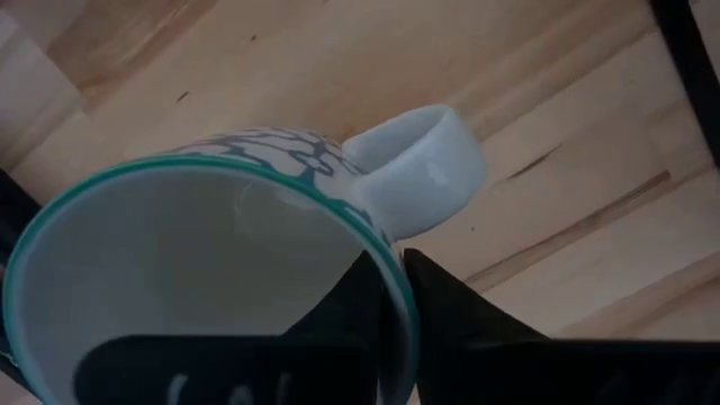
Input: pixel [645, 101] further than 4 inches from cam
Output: yes
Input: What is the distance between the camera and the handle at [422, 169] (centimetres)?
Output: about 7.8 centimetres
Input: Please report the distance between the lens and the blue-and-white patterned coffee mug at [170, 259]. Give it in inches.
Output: about 4.7 inches
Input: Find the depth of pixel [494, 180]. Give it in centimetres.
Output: about 16.9 centimetres
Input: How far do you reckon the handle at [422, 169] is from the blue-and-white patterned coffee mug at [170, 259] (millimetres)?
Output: about 91 millimetres
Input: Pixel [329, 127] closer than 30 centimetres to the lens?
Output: yes
